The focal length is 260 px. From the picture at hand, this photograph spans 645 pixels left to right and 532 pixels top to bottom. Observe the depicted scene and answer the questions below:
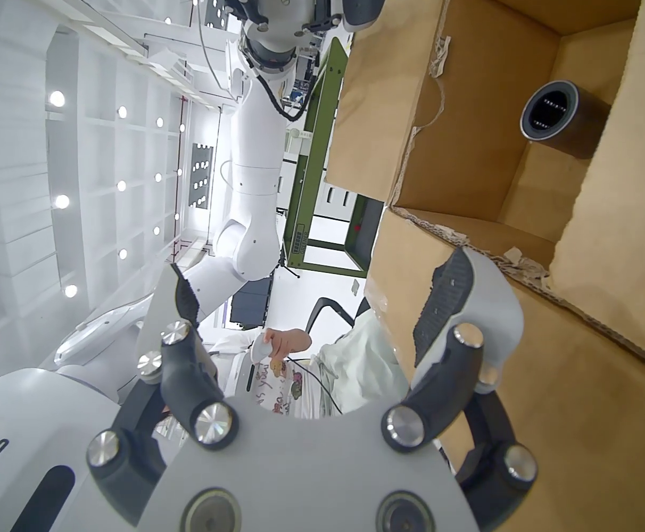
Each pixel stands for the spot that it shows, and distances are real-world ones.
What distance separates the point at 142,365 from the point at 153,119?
7.017 m

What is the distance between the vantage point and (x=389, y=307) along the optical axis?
0.879 ft

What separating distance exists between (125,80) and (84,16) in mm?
1519

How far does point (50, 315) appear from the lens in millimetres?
3896

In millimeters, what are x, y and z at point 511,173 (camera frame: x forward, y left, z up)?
(301, -236, 115)

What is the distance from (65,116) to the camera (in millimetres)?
3326

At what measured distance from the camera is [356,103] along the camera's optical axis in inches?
11.76

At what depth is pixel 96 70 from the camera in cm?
359.4

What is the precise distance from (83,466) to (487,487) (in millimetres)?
302

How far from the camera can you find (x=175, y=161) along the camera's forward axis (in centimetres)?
614.4

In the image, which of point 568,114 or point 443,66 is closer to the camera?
point 568,114

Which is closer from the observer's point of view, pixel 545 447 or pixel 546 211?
pixel 545 447

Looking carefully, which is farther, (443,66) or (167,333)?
(443,66)

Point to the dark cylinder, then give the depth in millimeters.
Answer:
[551, 112], 208 millimeters

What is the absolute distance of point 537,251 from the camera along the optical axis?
7.80 inches

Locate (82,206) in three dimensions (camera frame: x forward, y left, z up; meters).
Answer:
(4.026, 4.155, 1.009)

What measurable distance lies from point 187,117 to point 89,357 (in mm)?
7484

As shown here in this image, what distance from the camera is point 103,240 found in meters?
4.609
